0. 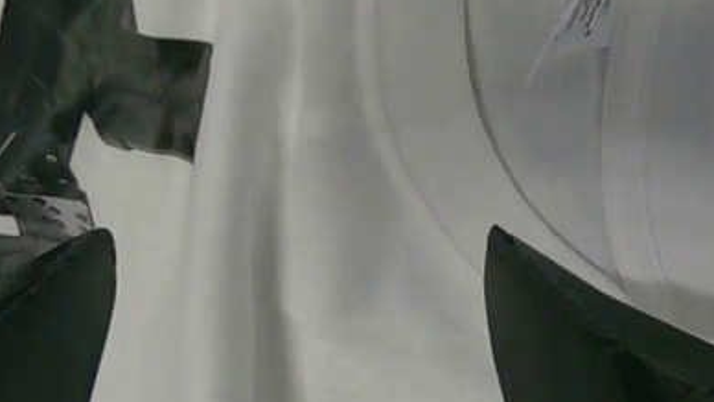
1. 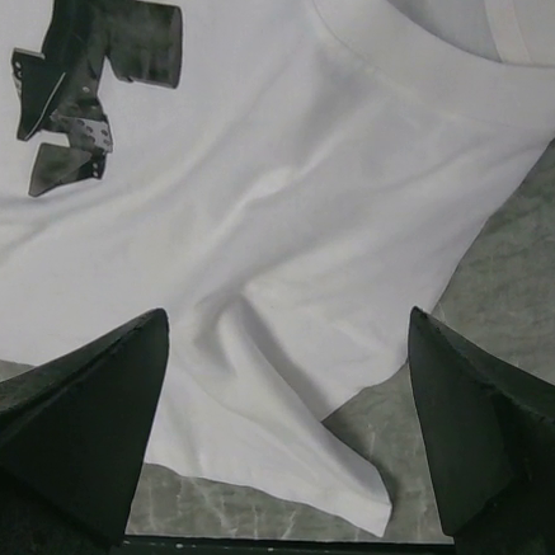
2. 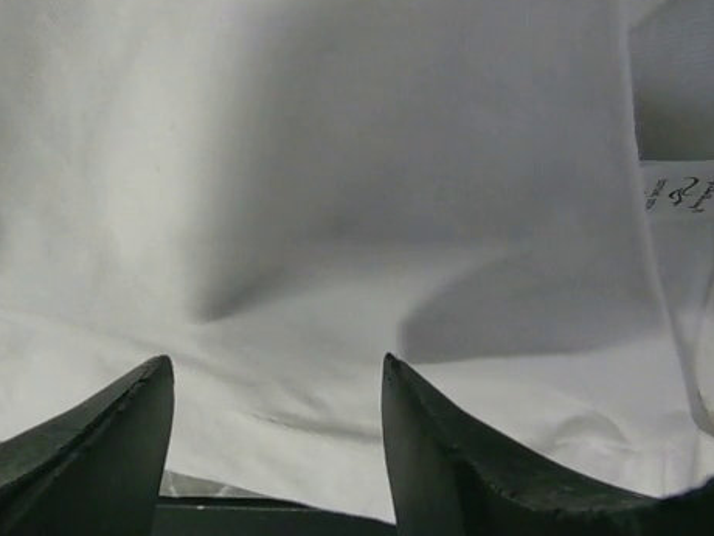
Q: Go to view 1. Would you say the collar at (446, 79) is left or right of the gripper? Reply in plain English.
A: Relative to the end effector, the collar at (446, 79) falls on the right.
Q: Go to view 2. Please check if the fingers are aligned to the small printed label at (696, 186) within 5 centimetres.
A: No.
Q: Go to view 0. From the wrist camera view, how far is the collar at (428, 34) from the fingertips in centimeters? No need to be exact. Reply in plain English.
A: The gap between the jaw tips and the collar at (428, 34) is about 7 centimetres.
